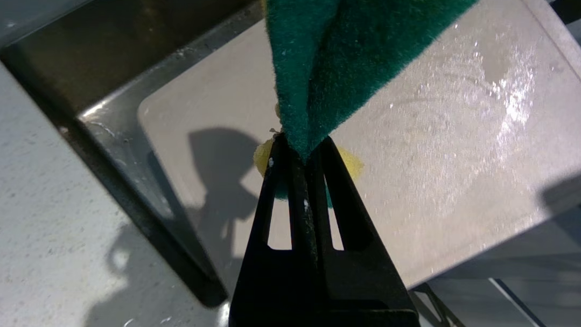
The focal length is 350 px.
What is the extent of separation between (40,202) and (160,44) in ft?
1.236

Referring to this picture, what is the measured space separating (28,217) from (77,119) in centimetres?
29.6

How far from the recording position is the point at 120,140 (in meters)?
0.615

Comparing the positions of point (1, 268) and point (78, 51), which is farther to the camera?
point (78, 51)

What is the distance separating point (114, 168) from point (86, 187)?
0.221 m

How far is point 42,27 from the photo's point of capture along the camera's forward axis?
0.445m

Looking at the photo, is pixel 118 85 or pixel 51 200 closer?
pixel 51 200

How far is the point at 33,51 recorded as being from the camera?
456 millimetres

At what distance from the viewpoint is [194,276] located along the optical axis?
0.372m

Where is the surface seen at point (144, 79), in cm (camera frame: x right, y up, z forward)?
(-28.3, 16.1, 65.9)

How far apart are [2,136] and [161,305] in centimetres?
26.4

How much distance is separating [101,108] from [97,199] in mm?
316

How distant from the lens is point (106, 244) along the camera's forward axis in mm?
361

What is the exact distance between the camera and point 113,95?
632mm

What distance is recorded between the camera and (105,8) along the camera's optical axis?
49.7 centimetres

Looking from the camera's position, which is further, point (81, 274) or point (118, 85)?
point (118, 85)

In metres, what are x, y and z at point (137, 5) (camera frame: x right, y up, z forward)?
(-0.242, 0.250, 0.533)

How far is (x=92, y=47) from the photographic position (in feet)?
1.724

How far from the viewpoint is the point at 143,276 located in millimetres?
357

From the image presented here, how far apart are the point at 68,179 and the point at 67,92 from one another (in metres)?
0.247

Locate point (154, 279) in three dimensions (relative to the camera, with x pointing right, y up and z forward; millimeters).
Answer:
(-141, -120, 357)
